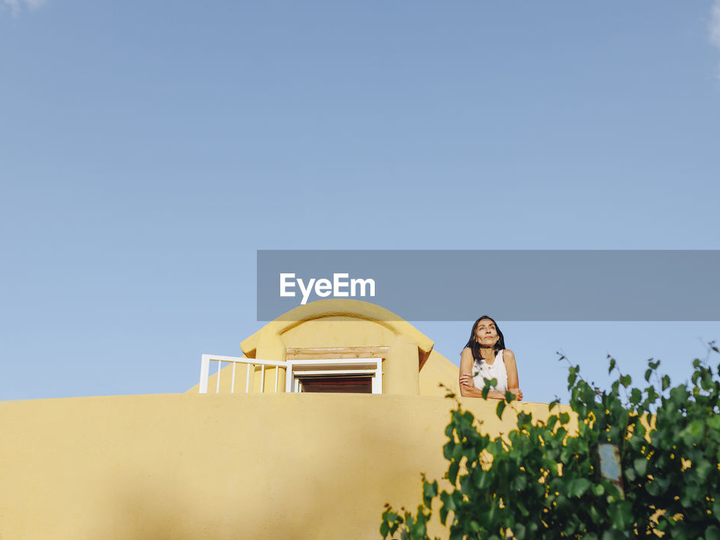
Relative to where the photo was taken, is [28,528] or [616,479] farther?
[28,528]

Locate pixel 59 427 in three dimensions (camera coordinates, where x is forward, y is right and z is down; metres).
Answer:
(5.16, -2.09, 1.10)

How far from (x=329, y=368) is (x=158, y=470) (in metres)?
4.42

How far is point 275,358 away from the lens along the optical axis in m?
9.41

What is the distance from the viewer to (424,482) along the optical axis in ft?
7.95

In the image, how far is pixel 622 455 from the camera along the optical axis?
8.33 feet

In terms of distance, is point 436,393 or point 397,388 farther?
point 436,393

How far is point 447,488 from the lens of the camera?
508 centimetres

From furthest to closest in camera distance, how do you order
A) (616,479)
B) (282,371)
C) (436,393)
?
1. (436,393)
2. (282,371)
3. (616,479)

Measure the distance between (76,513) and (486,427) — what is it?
2837 mm

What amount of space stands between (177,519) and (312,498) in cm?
89

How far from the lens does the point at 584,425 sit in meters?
2.51

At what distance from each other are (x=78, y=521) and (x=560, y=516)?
3.51 m

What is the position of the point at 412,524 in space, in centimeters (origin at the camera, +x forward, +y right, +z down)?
(244, 18, 87)

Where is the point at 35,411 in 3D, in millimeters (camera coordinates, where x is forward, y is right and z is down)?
(5251, -2293, 1005)

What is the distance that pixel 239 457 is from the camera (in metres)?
4.90

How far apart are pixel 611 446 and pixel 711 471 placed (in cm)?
33

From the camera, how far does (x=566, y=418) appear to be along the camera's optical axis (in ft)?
8.60

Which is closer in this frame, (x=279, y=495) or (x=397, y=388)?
(x=279, y=495)

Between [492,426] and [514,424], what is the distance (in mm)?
204

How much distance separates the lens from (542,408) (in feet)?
17.2

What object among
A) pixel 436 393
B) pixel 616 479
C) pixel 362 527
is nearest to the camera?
pixel 616 479

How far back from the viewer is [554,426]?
256 cm
